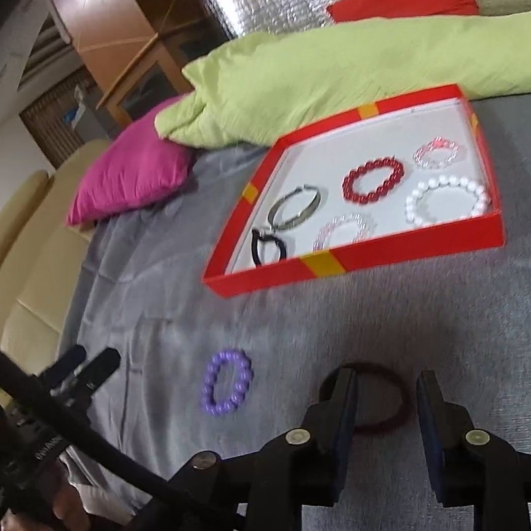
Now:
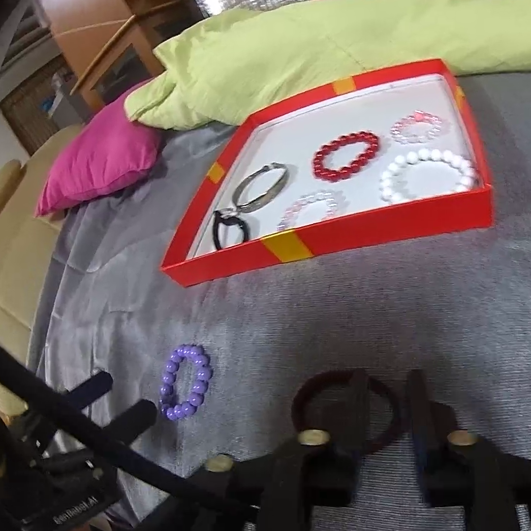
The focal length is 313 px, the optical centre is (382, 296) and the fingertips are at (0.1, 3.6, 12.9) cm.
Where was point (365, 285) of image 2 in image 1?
[392, 298]
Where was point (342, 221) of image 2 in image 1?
[372, 243]
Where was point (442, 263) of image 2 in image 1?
[459, 279]
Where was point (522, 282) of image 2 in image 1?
[527, 294]
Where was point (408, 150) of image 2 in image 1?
[429, 175]
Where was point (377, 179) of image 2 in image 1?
[402, 203]
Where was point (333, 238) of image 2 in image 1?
[364, 256]
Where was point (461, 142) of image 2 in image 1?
[476, 167]
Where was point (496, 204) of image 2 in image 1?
[506, 225]
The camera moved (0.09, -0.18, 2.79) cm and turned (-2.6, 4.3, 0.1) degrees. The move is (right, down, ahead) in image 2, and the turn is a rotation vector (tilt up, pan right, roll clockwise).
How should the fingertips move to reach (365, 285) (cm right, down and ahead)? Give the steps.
Match in image 1: (392, 298)
Lens distortion: small
With the camera's turn undone = (392, 298) rotated by (2.6, -4.3, -0.1) degrees = (368, 284)
Disparity in x = 368 - 365 = 3 px, too small to triangulate
Depth ≈ 18.0 cm
Right of the camera = (x - centre x) · depth / focal length = (365 - 382) · 18.0 / 313 = -1.0 cm
Down from the camera = (y - centre y) · depth / focal length = (285 - 296) · 18.0 / 313 = -0.6 cm
From the fingertips = (right, down, depth) - fingertips = (-1.0, -0.6, 18.0) - (0.1, 3.6, 12.9) = (-1.1, -4.2, 5.1) cm
Would closing now pinch that exact spot? no
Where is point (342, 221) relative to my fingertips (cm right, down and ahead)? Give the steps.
Match in image 1: (372, 243)
Lens distortion: small
With the camera's turn undone = (372, 243) rotated by (2.6, -4.3, -0.1) degrees = (348, 228)
Disparity in y = 228 - 221 = 7 px, too small to triangulate
Depth ≈ 17.4 cm
Right of the camera = (x - centre x) · depth / focal length = (342 - 382) · 17.4 / 313 = -2.2 cm
Down from the camera = (y - centre y) · depth / focal length = (221 - 296) · 17.4 / 313 = -4.2 cm
From the fingertips = (right, down, depth) - fingertips = (-2.2, -4.2, 17.4) - (0.1, 3.6, 12.9) = (-2.3, -7.8, 4.5) cm
Would closing now pinch that exact spot? no
